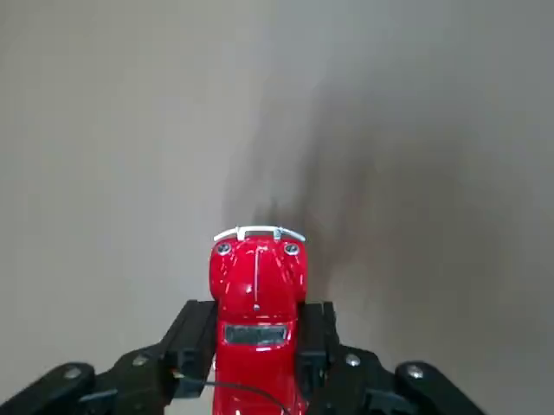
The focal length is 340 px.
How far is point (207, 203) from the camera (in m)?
0.218
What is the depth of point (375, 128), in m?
0.203
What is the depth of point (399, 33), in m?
0.197
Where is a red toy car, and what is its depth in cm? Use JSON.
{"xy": [258, 281], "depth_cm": 12.6}
